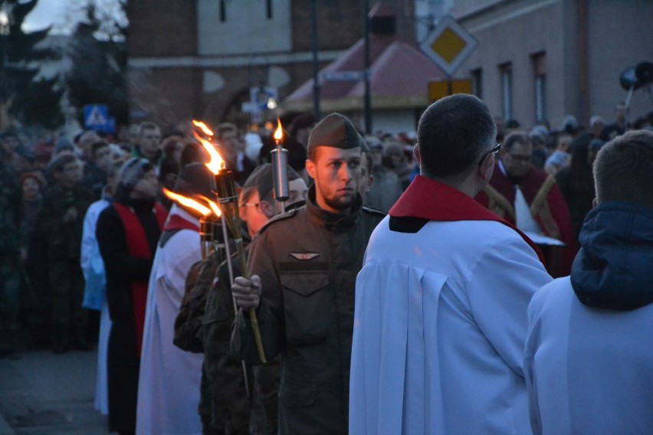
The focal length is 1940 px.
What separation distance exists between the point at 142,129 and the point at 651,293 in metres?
17.7

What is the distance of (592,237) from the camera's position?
4.91 metres

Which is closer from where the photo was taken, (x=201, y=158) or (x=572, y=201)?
(x=201, y=158)

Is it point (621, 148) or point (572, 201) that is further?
point (572, 201)

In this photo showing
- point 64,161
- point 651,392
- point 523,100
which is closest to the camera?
point 651,392

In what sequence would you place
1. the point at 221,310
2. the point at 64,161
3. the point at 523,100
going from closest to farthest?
the point at 221,310, the point at 64,161, the point at 523,100

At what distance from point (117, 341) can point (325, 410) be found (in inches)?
230

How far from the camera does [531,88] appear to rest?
39.2m

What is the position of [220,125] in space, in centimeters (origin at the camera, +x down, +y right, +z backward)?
(-103, -119, -2169)

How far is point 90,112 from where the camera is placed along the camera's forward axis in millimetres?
45135

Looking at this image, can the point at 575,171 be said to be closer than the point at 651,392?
No

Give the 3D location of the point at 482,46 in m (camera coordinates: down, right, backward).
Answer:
(-3.89, 3.54, -43.98)

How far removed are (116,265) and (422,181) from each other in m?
7.66

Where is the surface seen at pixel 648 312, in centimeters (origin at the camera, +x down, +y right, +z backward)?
(24, 80, -484)

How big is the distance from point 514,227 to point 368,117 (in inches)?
1674

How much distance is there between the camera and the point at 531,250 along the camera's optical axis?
553 centimetres

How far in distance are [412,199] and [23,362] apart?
1564 cm

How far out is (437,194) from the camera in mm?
5699

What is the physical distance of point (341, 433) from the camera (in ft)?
25.8

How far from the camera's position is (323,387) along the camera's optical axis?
25.8ft

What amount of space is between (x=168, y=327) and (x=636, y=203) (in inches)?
297

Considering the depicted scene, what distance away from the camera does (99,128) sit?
4583 cm

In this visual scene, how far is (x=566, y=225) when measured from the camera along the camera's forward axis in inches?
581
